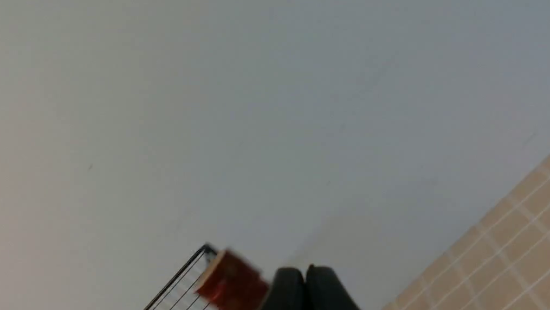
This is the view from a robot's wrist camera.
How far is the spot at pixel (337, 233) from where the picture was taken? I need it in millimetres. The spot at pixel (337, 233) sits about 592 mm away.
What's the camera's distance to the spot at pixel (101, 135)? I need it in millimetres. Somewhere near 578 mm.
Distance from the spot at pixel (169, 195) to the spot at pixel (24, 58)? I need it in millimetres. 219 mm or so.
How much distance separates the camera from the spot at pixel (24, 58)? I need it in millimetres. 562 mm, roughly.
